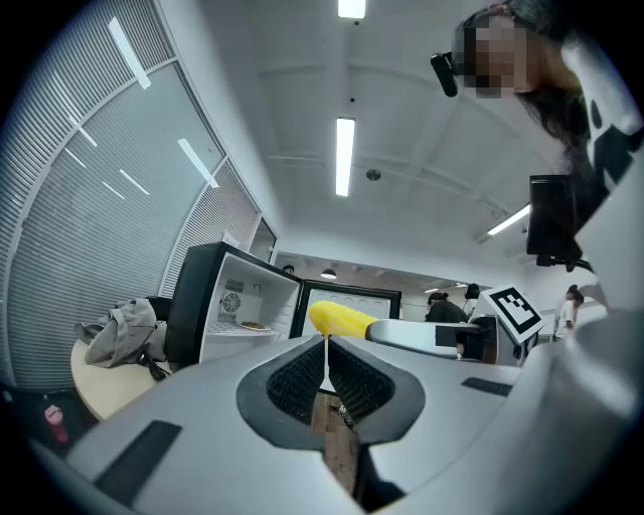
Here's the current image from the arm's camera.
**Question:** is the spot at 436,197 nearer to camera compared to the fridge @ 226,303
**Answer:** No.

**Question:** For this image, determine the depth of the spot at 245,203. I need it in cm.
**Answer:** 190.2 centimetres.

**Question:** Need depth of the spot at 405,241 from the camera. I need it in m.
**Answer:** 3.225 metres.

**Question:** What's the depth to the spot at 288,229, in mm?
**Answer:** 3360 millimetres.

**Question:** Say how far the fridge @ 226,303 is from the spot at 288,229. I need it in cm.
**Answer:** 295.4 centimetres.

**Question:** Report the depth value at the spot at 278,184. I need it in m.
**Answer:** 2.723 metres.

